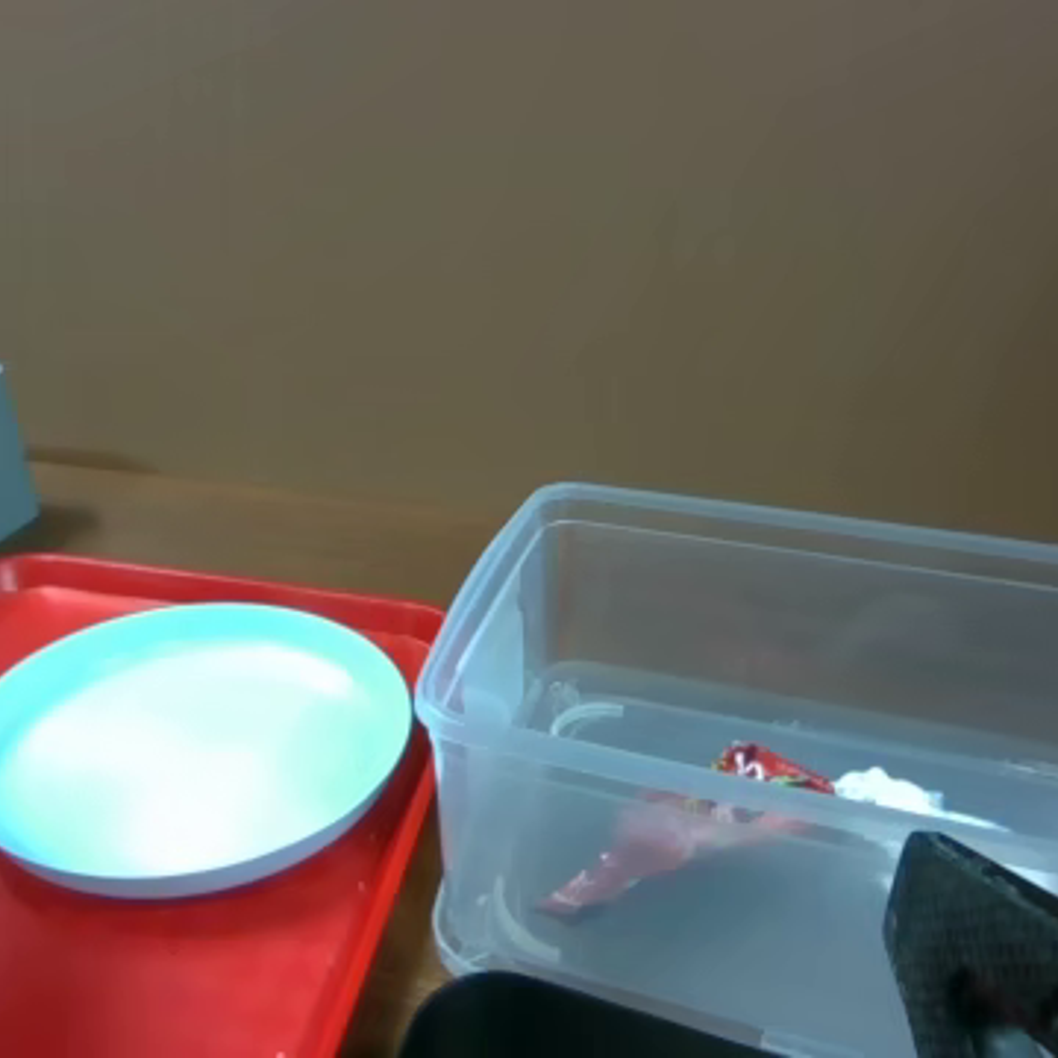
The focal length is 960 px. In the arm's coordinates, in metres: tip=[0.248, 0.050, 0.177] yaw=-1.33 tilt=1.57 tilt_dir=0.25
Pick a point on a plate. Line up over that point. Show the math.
Plate: at (183, 745)
Going straight down, the gripper lands: below the image
Gap right in the image ~ -0.105 m
Gap up in the image ~ 0.255 m
Image right, in the arm's axes = (cos(yaw), sin(yaw)) = (cos(-1.33), sin(-1.33)) = (0.238, -0.971)
Image up, in the arm's axes = (-sin(yaw), cos(yaw)) = (0.971, 0.238)
Move = gap right * image right + gap up * image up = -0.105 * (0.238, -0.971) + 0.255 * (0.971, 0.238) = (0.223, 0.163) m
New position = tip + move = (0.248, 0.050) + (0.223, 0.163) = (0.471, 0.213) m
Distance to move = sqrt(0.223**2 + 0.163**2) = 0.276 m
Lined up before the move (within 0.02 m)? 0.276 >= 0.02, so no
